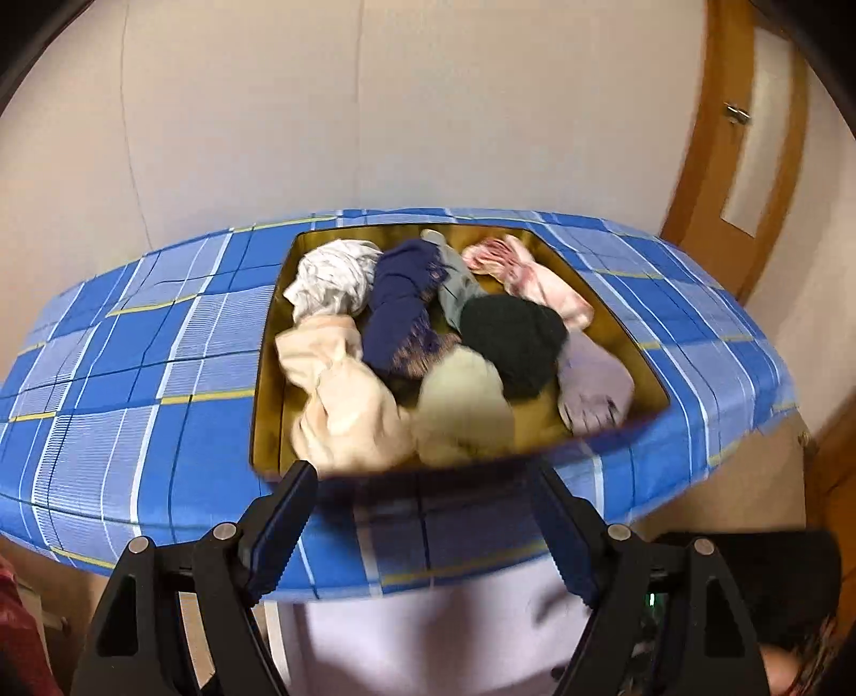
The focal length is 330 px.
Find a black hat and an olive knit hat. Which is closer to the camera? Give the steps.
Black hat: at (514, 332), depth ~ 24.1 cm
Olive knit hat: at (463, 413), depth ~ 18.9 cm
Comparison: 18.9 < 24.1
Closer: olive knit hat
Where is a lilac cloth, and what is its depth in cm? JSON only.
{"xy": [594, 386], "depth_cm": 21.8}
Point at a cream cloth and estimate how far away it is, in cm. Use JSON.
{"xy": [343, 396], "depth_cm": 19.1}
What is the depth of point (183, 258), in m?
0.394
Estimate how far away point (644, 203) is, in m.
0.559
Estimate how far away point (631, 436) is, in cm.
20.2
